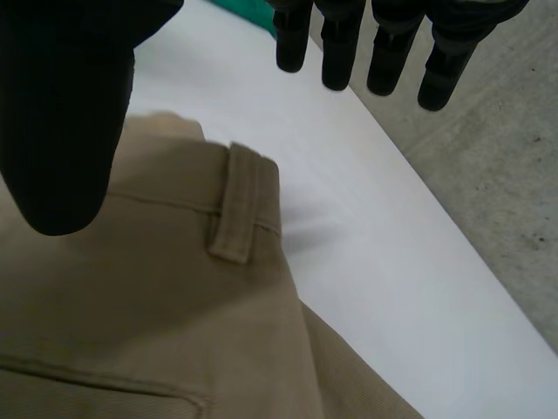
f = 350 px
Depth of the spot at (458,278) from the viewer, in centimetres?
around 40.6 cm
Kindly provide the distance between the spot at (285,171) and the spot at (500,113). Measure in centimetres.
around 36.4 cm
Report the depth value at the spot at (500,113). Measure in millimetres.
around 482 mm
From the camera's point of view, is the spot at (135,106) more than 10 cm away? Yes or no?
yes
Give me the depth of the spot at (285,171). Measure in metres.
around 0.317 m
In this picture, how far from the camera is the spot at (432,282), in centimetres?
around 36.1 cm
